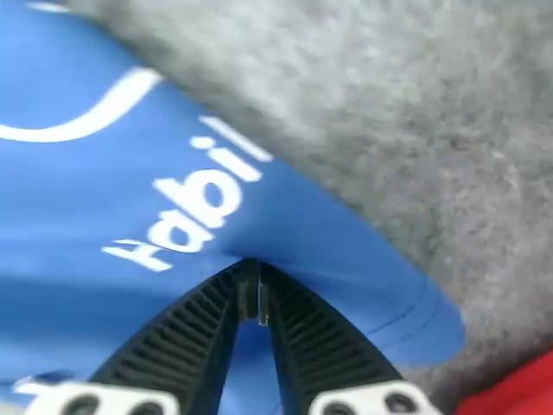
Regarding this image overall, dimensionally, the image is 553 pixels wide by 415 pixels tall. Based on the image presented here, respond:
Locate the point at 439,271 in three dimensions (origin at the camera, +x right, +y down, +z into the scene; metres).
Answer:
(0.052, 0.021, 0.131)

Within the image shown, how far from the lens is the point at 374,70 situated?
10.5 centimetres

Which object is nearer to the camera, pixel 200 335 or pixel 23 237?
pixel 200 335

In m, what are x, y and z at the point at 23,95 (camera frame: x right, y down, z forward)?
(-0.069, -0.030, 0.103)

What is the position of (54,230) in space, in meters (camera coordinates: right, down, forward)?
(-0.070, 0.007, 0.118)

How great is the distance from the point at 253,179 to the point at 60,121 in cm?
5.4

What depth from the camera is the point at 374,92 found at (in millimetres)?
107

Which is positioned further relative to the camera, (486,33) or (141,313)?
(141,313)

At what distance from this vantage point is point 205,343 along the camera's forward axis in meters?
0.093

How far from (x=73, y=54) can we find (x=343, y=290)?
10.2 cm

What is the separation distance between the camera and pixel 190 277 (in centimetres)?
12.7

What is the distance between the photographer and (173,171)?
11.0 centimetres

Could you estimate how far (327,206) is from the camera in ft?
0.384

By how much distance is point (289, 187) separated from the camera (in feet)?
0.376

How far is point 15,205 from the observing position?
0.378ft

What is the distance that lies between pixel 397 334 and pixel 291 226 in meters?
0.054

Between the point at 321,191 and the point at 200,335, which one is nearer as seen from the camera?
the point at 200,335

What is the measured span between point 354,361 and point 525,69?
0.088 meters

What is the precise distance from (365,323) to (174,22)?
0.107 m

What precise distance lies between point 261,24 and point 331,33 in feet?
0.060

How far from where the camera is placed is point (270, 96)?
0.108 m
